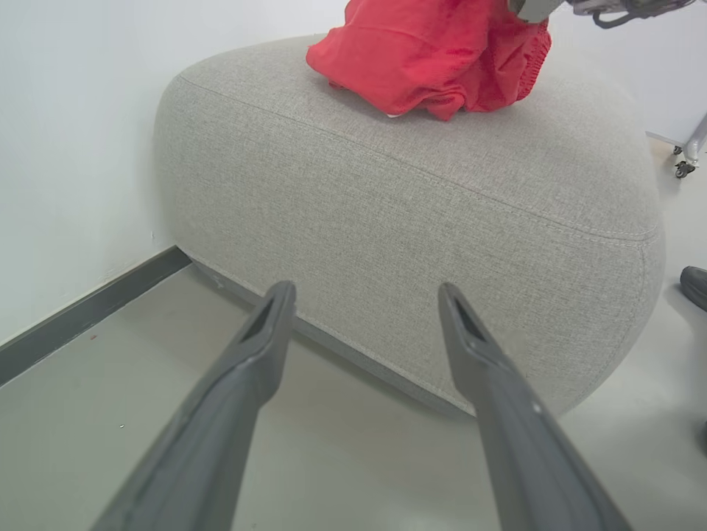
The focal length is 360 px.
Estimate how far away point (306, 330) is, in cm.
46.7
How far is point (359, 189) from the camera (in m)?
0.320
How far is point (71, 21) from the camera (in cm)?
33.9
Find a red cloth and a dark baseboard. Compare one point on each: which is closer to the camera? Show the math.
Red cloth: at (444, 56), depth ≈ 29.2 cm
Dark baseboard: at (12, 352), depth ≈ 41.8 cm
Compare the depths: 29.2 < 41.8
Closer to the camera: red cloth
